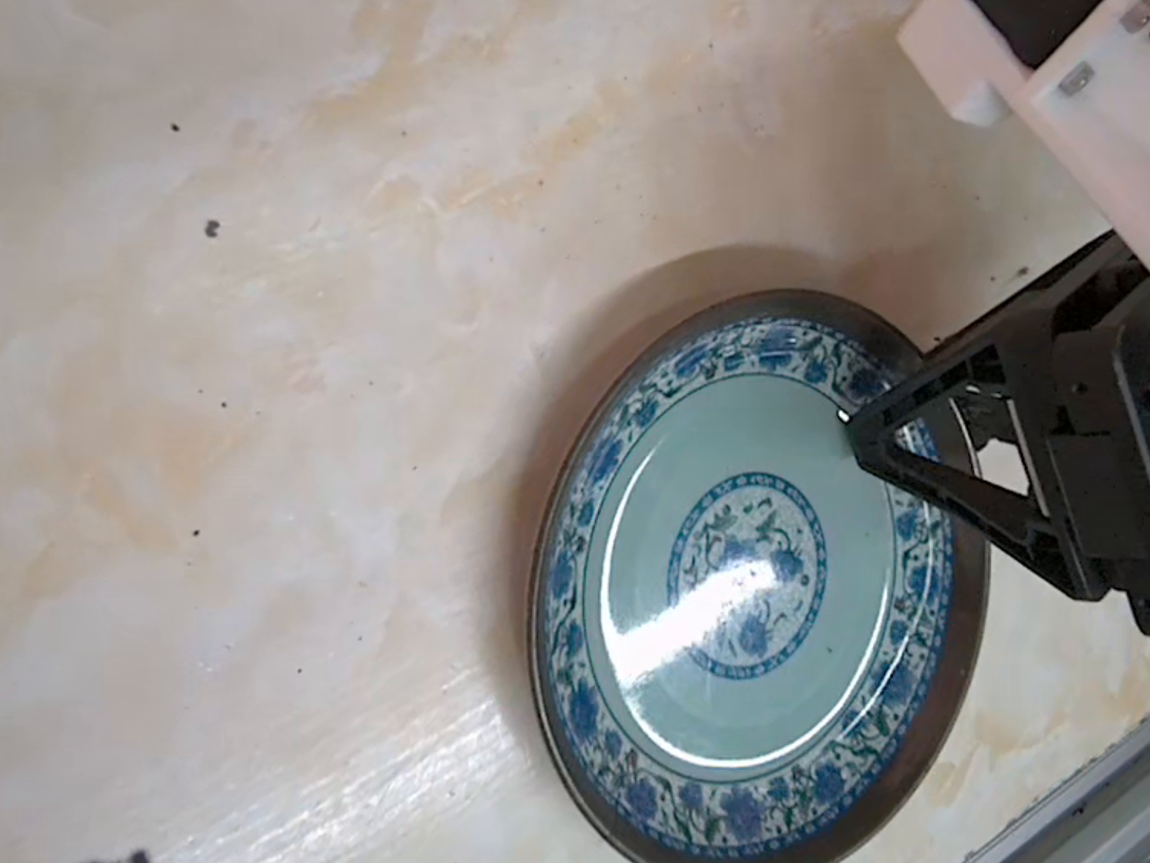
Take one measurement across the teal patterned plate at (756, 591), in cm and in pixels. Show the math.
True size: about 15.2 cm
Opposite edges: (659, 342), (841, 855)
Size in the image = sqrt((841 - 659)^2 + (855 - 342)^2) = 544 px
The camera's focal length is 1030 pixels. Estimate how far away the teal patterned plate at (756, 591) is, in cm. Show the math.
Depth = focal length * true size / size in the image = 1030 * 15.2 / 544 = 28.8 cm
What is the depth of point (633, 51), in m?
0.273
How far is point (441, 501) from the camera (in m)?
0.250
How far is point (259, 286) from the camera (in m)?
0.230
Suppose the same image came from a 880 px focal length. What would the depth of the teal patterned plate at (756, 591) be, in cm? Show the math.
Depth = focal length * true size / size in the image = 880 * 15.2 / 544 = 24.6 cm
